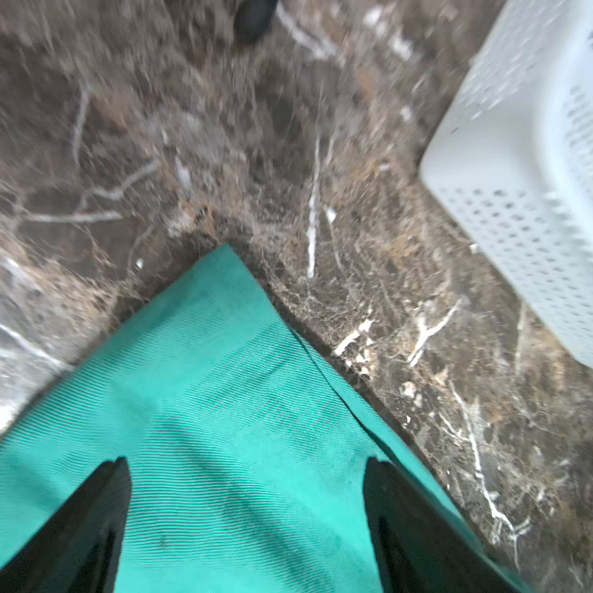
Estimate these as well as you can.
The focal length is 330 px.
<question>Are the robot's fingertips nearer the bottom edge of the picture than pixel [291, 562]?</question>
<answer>No.</answer>
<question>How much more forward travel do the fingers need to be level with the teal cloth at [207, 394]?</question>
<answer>7.9 centimeters.</answer>
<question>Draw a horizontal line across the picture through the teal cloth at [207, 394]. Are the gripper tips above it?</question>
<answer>No.</answer>
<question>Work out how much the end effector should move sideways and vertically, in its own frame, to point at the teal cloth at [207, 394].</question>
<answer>2.3 centimeters to the left and 4.5 centimeters down.</answer>
